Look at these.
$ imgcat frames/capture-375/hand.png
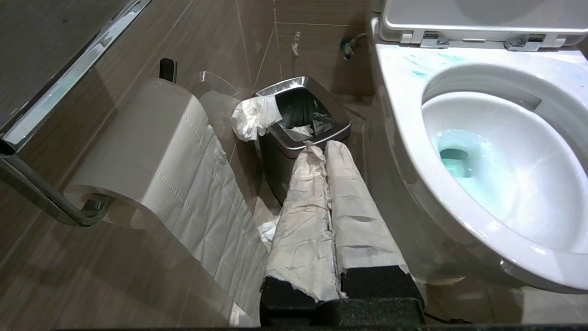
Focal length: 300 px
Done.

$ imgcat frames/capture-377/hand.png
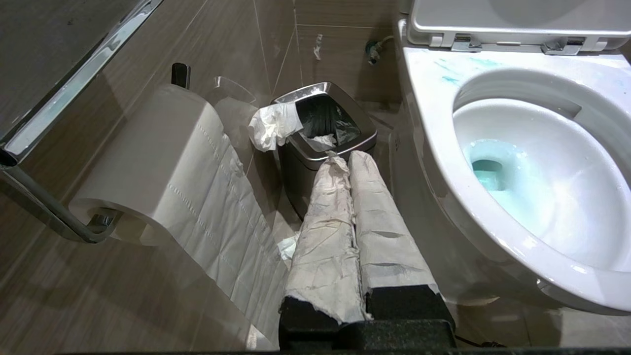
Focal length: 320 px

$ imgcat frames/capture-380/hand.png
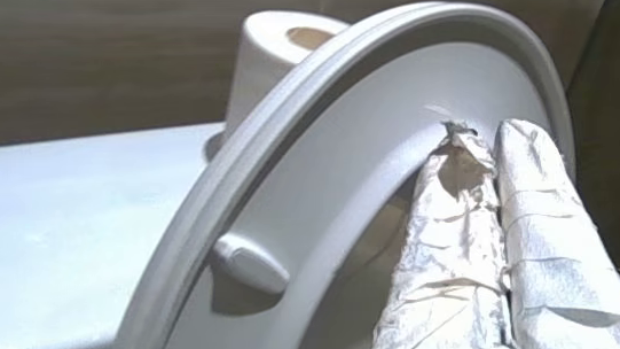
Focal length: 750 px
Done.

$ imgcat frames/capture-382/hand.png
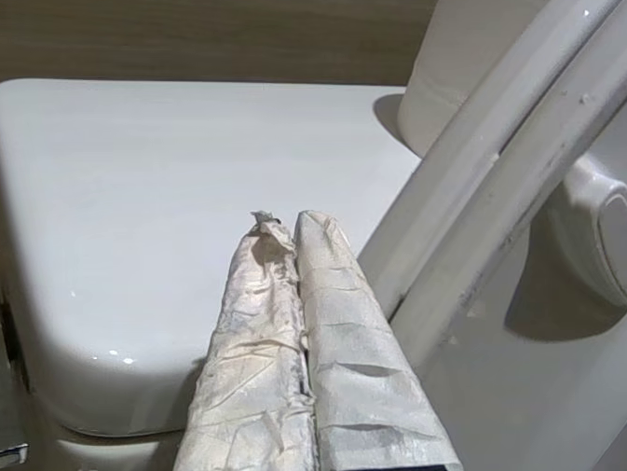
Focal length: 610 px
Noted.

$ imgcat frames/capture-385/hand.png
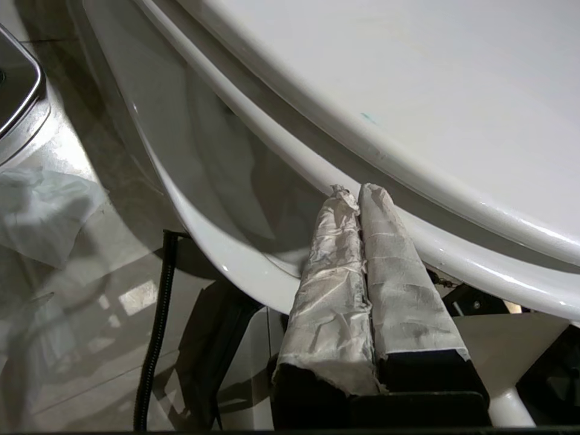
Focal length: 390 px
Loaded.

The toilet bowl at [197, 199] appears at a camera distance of 40.4 centimetres.
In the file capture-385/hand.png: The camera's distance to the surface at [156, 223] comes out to 80.6 centimetres.
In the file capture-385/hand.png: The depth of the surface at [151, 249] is 80.6 centimetres.
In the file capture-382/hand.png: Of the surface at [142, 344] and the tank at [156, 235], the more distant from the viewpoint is the tank at [156, 235].
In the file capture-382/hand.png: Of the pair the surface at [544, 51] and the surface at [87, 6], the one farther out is the surface at [87, 6].
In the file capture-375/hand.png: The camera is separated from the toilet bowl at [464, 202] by 39.6 centimetres.
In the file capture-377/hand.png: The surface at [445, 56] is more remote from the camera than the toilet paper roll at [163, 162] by 39.3 centimetres.
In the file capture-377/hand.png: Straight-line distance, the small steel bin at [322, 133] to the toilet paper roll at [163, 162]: 66.2 centimetres.
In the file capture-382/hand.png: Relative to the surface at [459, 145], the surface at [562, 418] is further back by 2.0 centimetres.
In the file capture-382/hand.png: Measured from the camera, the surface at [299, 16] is 41.7 centimetres away.
